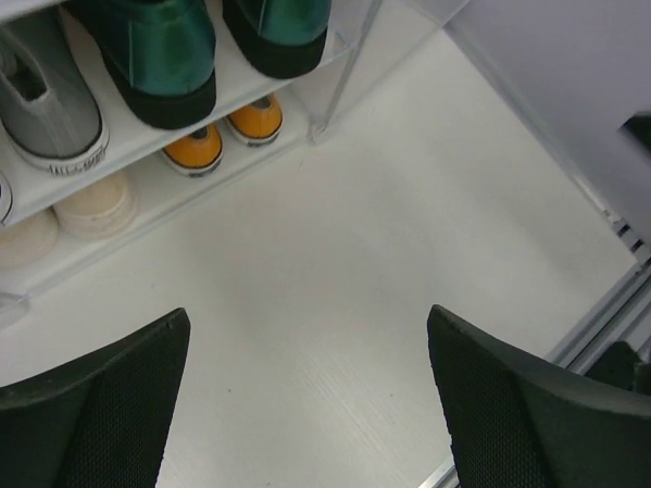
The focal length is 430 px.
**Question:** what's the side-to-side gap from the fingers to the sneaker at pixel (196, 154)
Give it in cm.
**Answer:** 11.5cm to the left.

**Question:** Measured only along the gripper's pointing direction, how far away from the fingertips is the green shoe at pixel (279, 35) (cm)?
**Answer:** 26.8cm.

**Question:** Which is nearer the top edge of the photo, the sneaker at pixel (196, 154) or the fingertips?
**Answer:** The sneaker at pixel (196, 154).

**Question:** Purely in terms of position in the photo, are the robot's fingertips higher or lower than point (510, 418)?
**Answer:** Higher.

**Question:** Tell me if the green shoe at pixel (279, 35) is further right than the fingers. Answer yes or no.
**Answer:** No.

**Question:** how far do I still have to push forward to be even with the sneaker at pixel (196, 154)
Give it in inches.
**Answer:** 11.3in.

